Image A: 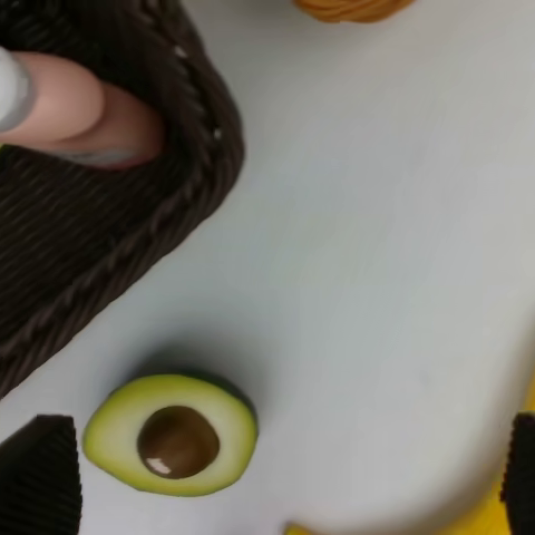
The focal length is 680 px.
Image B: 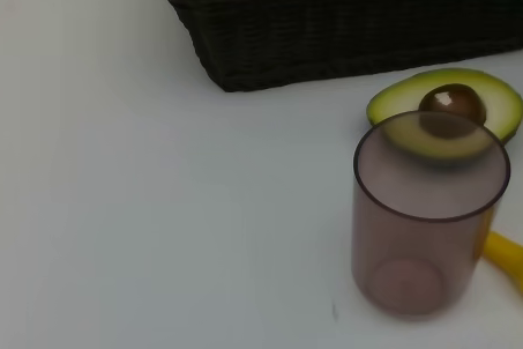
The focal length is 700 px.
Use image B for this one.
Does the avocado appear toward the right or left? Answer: Right.
